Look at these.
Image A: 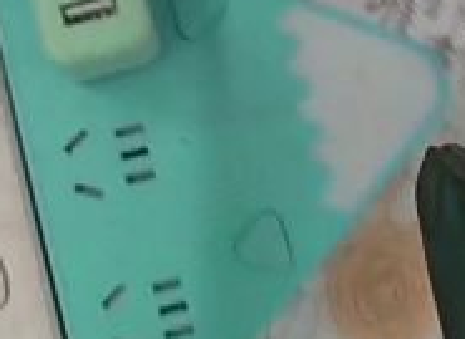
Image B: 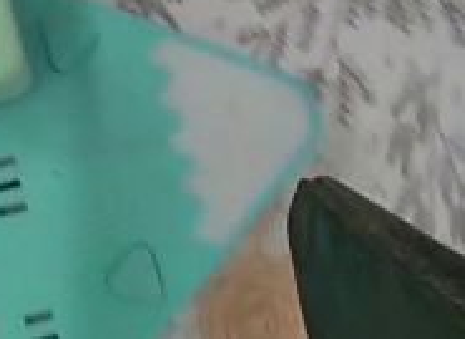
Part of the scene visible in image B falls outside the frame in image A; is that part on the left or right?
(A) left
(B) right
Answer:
(B) right
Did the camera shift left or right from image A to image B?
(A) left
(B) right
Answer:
(B) right
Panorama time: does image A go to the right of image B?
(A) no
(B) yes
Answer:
(A) no
